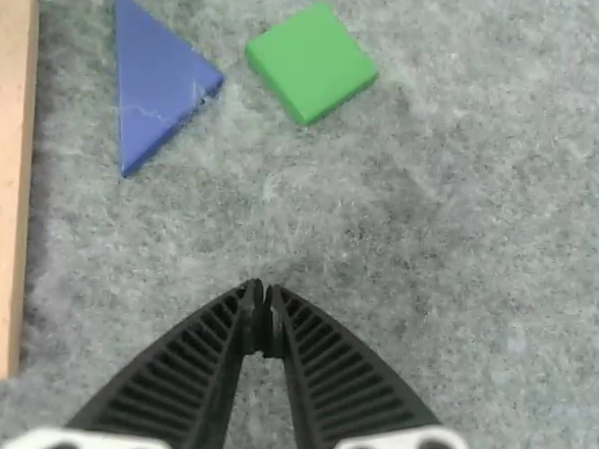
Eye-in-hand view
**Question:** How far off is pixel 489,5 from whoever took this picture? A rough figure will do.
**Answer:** 21 centimetres

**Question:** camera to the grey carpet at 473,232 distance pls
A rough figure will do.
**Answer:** 18 centimetres

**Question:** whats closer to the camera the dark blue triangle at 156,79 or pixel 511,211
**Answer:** the dark blue triangle at 156,79

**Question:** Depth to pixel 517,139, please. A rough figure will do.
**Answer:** 19 centimetres

